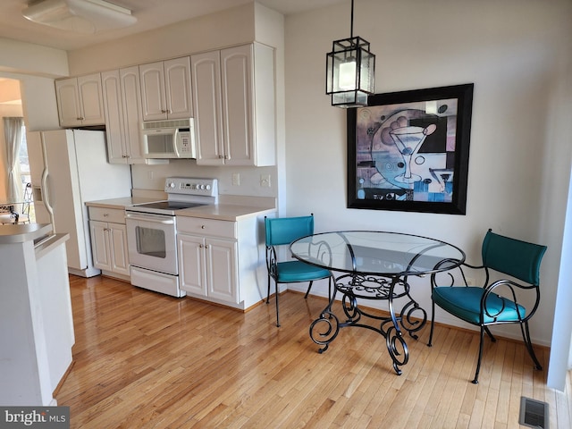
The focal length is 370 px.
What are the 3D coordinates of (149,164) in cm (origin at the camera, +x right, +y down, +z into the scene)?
(-157, -57, 429)

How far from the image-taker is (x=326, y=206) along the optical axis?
11.2ft

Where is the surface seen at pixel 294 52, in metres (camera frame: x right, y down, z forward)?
(0.08, -1.46, 3.35)

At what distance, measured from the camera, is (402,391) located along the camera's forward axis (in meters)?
2.17

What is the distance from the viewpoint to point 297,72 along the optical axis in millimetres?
3369

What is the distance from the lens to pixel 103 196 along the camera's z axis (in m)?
4.31

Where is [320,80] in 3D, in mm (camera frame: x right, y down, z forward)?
(301, -1168, 3262)

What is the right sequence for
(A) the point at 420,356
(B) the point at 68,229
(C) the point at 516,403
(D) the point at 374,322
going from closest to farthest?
1. (C) the point at 516,403
2. (A) the point at 420,356
3. (D) the point at 374,322
4. (B) the point at 68,229

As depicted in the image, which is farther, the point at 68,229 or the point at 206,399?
the point at 68,229

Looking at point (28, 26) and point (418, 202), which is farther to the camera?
point (28, 26)

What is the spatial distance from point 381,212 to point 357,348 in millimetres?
1113

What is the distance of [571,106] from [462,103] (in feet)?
2.06

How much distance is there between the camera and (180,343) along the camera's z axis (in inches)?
108

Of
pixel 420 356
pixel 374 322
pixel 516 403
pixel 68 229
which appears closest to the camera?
pixel 516 403

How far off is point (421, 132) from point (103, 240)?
341cm

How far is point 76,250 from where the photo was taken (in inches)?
163

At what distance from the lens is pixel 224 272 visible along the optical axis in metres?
3.20

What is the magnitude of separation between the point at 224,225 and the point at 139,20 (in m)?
2.03

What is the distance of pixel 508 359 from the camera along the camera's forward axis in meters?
2.47

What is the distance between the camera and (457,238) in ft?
9.23

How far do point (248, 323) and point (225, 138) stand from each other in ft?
5.31

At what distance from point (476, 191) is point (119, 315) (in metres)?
3.06
